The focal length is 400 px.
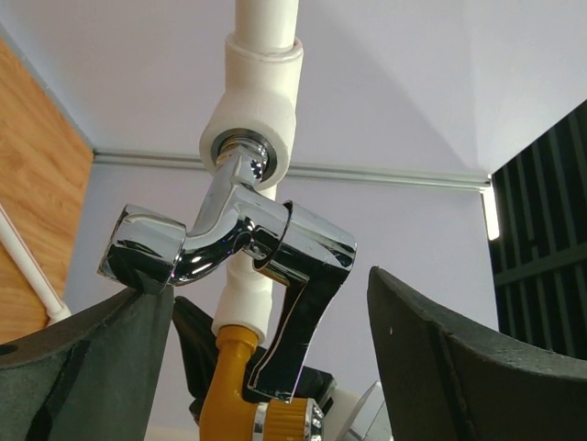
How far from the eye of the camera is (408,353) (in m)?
0.104

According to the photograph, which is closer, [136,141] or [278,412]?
[278,412]

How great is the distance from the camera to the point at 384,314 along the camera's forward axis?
124 mm

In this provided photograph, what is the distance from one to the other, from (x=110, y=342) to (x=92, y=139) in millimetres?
897

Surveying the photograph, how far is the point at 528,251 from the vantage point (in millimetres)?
2453

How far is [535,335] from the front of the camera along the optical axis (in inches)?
92.50

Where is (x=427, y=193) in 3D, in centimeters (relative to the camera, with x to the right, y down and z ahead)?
(33.0, -6.6, 99.4)

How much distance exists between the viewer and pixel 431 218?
0.975 metres

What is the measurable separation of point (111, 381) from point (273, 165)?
103mm

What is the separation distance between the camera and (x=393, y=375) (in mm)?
116

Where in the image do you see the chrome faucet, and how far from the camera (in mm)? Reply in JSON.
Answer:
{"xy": [229, 238], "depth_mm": 123}

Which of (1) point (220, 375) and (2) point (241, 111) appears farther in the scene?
(1) point (220, 375)

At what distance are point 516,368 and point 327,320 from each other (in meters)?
0.831

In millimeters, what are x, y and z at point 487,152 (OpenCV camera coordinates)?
(422, -149, 885)

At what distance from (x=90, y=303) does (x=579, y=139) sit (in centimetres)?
246.1

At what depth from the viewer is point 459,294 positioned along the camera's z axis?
922mm

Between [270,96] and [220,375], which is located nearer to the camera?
[270,96]

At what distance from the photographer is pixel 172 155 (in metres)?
0.922
